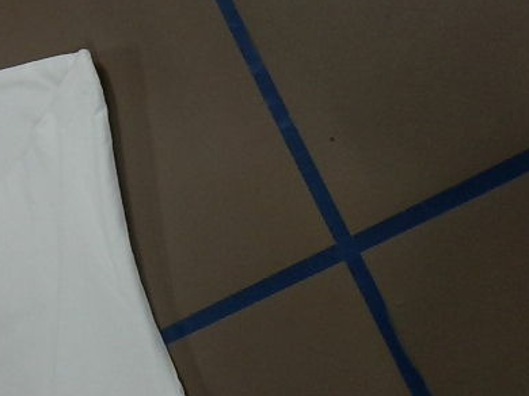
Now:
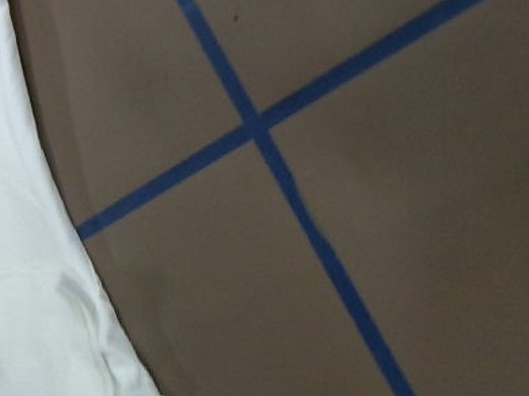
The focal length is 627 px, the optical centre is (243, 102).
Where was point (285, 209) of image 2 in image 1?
[376, 334]
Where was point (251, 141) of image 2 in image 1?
[343, 263]
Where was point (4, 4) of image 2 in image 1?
[103, 108]
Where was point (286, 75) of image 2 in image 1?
[382, 201]
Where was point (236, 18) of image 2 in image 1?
[332, 140]
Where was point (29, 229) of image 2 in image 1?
[115, 329]
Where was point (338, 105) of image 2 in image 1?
[434, 235]
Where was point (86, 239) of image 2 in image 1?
[170, 344]
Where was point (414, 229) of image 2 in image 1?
[511, 369]
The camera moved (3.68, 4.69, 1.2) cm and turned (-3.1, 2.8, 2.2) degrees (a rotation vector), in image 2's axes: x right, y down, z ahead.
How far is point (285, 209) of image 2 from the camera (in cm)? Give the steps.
Same point in image 1: (376, 334)
Lens distortion: small
Corrected for the turn = (376, 334) rotated by (3.1, -2.8, -2.2) degrees = (350, 290)
Disparity in y = 290 - 209 = 81 px
Pixels from centre = 290 - 102 = 188 px
Depth = (focal length * move down - pixels from centre * move ahead) / disparity = (627 * 4.69 - 188 * 1.2) / 81 = (2940.63 - 225.6) / 81 = 2715.03 / 81 = 33.5 cm
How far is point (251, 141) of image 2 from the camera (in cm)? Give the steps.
Same point in image 1: (343, 263)
Lens distortion: small
Corrected for the turn = (343, 263) rotated by (3.1, -2.8, -2.2) degrees = (316, 223)
Disparity in y = 223 - 141 = 82 px
Pixels from centre = 223 - 102 = 121 px
Depth = (focal length * move down - pixels from centre * move ahead) / disparity = (627 * 4.69 - 121 * 1.2) / 82 = (2940.63 - 145.2) / 82 = 2795.43 / 82 = 34.1 cm
